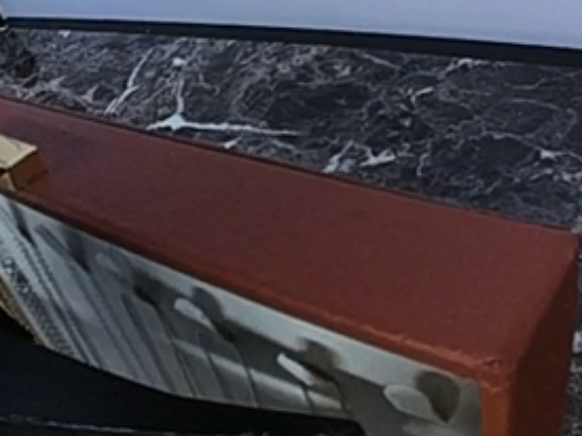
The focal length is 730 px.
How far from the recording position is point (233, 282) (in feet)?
0.361

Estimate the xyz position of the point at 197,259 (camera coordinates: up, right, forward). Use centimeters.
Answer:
(-0.7, -1.5, 11.4)

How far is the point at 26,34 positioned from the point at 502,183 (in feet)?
1.663

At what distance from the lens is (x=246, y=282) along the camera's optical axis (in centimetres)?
10.9

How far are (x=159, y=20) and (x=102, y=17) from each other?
3.13 inches

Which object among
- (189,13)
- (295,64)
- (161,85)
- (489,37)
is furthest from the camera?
(189,13)

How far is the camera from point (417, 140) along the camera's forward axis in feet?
1.343

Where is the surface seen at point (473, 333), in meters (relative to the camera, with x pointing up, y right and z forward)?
(-0.015, 0.023, 0.090)

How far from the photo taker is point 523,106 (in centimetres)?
39.5

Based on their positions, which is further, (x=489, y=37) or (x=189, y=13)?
(x=189, y=13)

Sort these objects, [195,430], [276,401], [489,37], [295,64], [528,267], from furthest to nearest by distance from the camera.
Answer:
[295,64]
[489,37]
[276,401]
[195,430]
[528,267]

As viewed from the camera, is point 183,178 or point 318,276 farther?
point 183,178

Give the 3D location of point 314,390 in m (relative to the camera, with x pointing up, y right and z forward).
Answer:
(-0.031, 0.004, 0.128)

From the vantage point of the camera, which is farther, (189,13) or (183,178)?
(189,13)

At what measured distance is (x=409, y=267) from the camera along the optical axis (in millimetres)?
101

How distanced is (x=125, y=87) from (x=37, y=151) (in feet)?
1.387

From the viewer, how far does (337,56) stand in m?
0.480

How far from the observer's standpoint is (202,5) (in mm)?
579

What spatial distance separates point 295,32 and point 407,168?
0.554 feet

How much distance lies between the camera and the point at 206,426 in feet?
0.393

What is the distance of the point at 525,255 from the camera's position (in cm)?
9.7

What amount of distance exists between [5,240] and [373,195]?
0.095 meters
